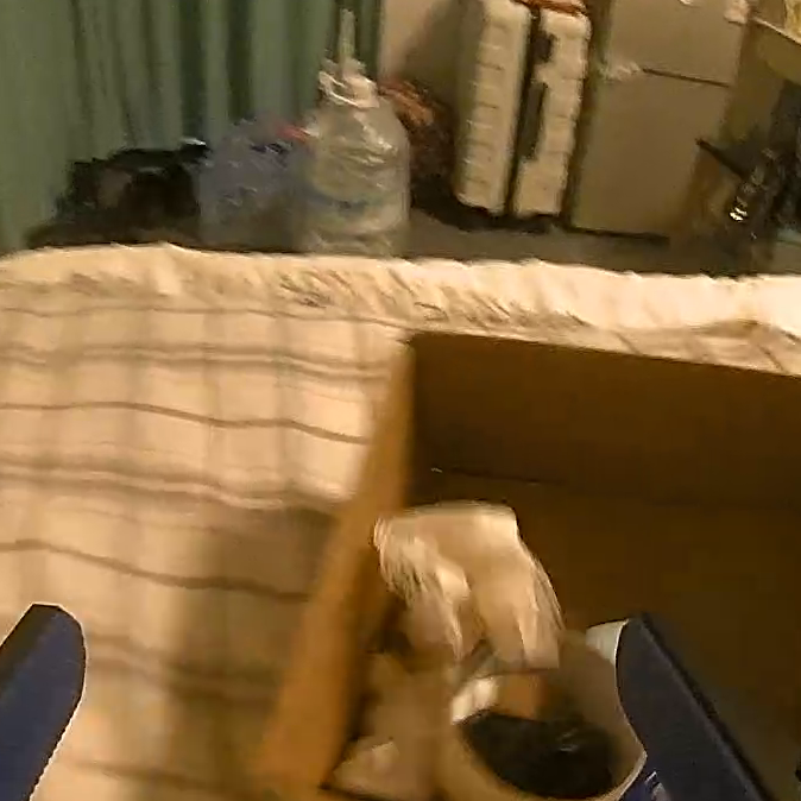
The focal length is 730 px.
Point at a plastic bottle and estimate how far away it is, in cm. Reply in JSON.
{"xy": [353, 206], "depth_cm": 163.6}
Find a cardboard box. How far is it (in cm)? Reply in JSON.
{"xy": [743, 506], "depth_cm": 32.7}
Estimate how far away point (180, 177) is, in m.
2.048
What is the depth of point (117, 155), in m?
2.131
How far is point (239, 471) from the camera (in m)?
0.382
